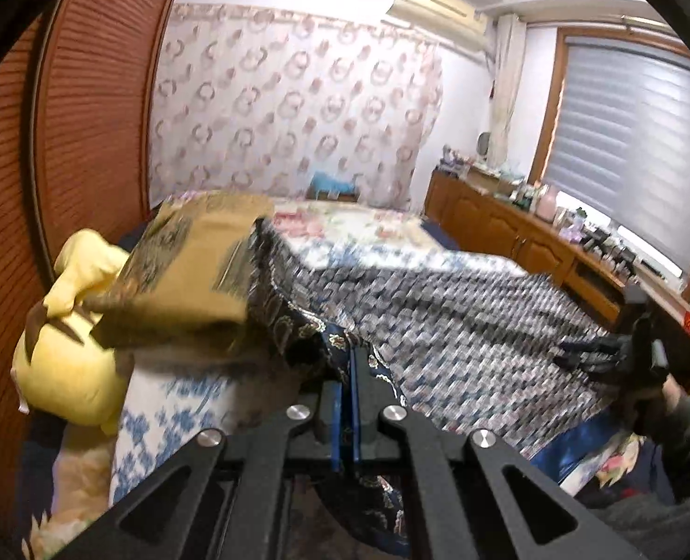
What depth does the camera see the spot at 216,147 at?
a: 41.2 ft
b: 11.3 ft
c: 21.6 ft
d: 5.9 ft
d
How far does the spot at 216,147 sit from the spot at 245,113?
a: 1.1 ft
b: 1.5 ft
a
camera to the spot at 387,161 distance pls
a: 7.2 ft
b: 2.5 ft
c: 1.5 ft
d: 4.2 ft
a
distance from camera to the spot at 245,113?
a: 9.2 ft
b: 5.7 ft
c: 14.9 ft
b
Would you say the spot at 389,173 sits under 20 ft away from the camera?
a: No
b: Yes
b
